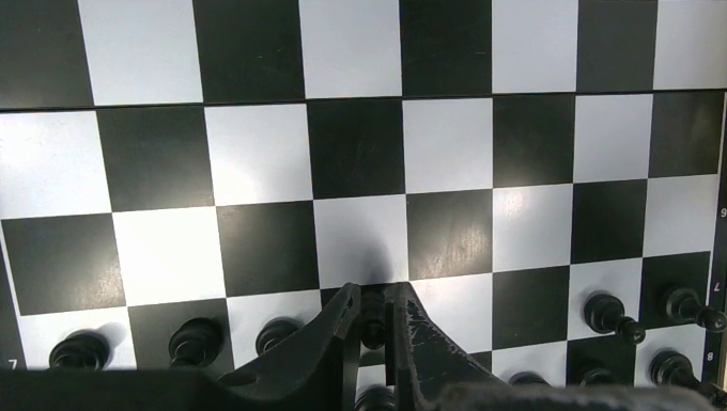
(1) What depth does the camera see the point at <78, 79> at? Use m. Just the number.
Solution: 0.14
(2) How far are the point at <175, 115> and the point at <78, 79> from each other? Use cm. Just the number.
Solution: 3
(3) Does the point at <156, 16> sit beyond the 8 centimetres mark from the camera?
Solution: Yes
